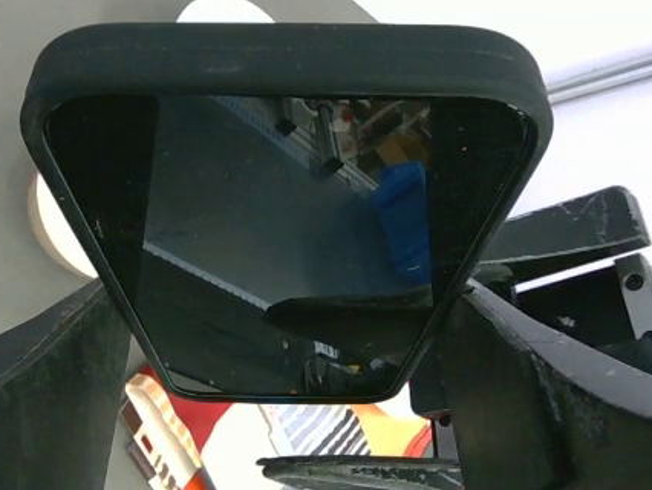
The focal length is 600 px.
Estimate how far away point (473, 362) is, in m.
0.115
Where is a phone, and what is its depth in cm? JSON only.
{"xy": [273, 239], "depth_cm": 10.9}
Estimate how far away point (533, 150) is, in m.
0.084
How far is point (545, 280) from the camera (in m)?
0.228
